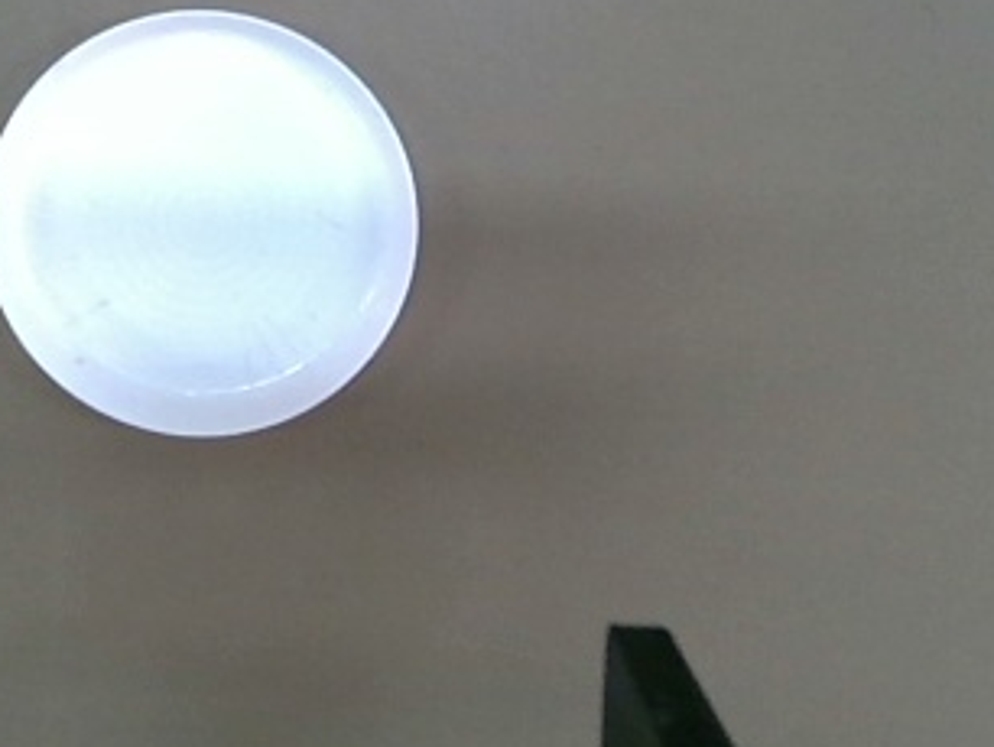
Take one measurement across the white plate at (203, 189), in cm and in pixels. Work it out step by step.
Real span ≈ 18.4 cm
Edges: (201, 11), (201, 433)
Apparent span = 433 - 11 = 422 px
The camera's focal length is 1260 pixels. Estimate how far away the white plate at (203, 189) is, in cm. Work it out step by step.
Depth = focal length * real span / apparent span = 1260 * 18.4 / 422 = 54.9 cm
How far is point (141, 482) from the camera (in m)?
0.57
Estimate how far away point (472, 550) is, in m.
0.58
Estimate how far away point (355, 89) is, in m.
0.53
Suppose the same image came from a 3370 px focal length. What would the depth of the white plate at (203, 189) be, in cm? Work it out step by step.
Depth = focal length * real span / apparent span = 3370 * 18.4 / 422 = 146.9 cm
